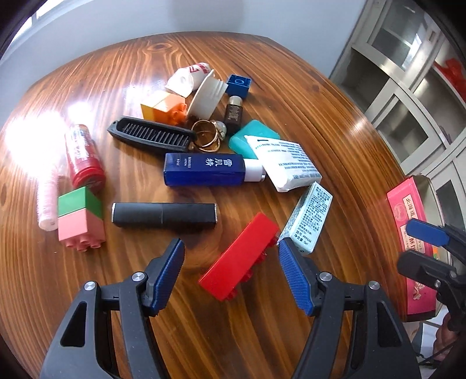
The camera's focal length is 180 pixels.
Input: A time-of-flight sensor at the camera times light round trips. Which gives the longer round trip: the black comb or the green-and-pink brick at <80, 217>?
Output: the black comb
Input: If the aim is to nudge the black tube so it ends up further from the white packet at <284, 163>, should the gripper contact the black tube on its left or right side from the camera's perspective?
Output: right
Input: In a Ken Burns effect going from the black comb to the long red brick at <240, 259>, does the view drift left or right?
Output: right
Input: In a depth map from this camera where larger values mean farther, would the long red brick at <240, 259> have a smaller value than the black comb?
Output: yes
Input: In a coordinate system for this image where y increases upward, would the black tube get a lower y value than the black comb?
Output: yes
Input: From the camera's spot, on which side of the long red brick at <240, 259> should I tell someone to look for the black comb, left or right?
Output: left
